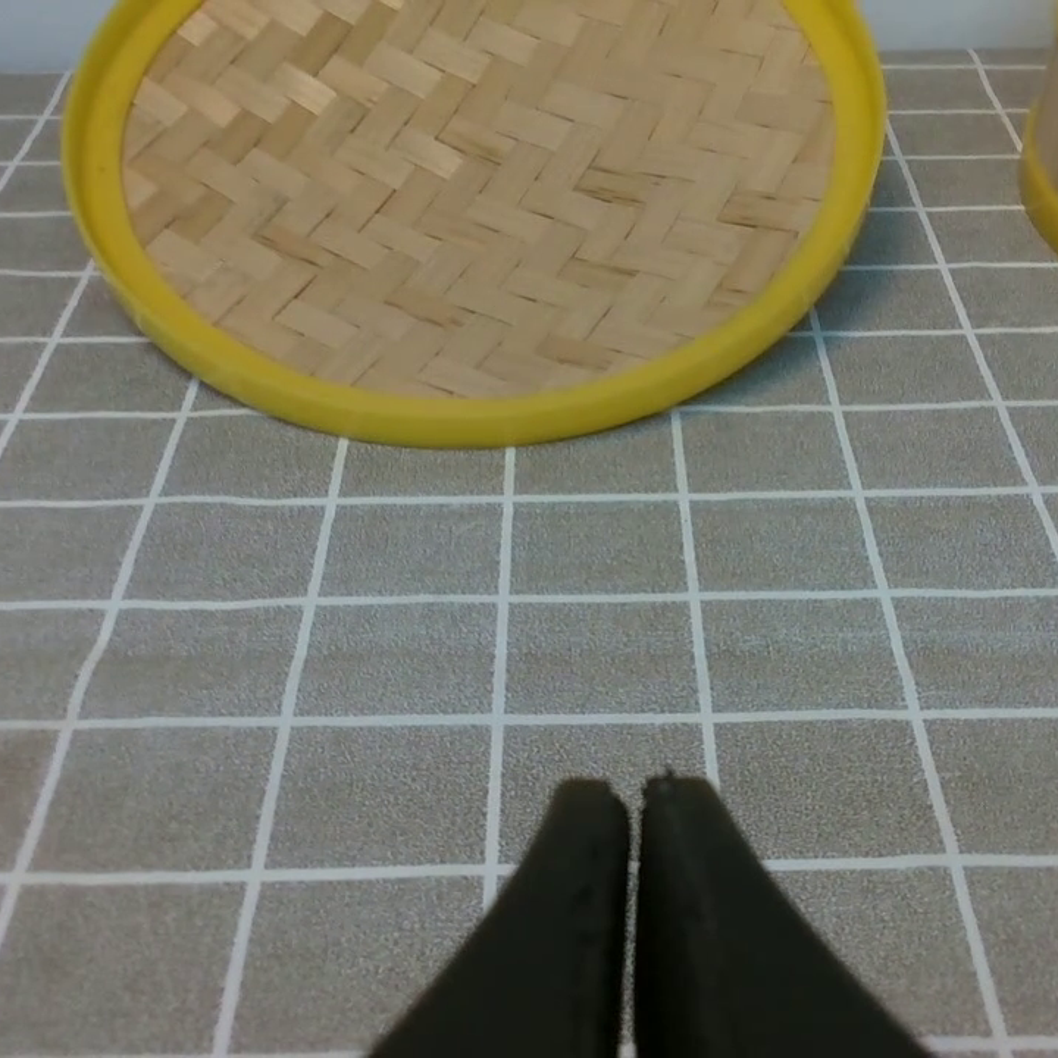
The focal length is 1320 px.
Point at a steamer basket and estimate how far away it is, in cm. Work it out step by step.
Pixel: (466, 218)
Endpoints: (78, 223), (858, 223)
Size in the image = 858 - 78 = 780 px
Real size ≈ 23.0 cm
Distance = focal length × real size / size in the image = 1320 × 23.0 / 780 = 38.9 cm
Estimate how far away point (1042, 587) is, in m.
0.329
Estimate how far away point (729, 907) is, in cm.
9.0
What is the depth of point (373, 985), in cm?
24.7
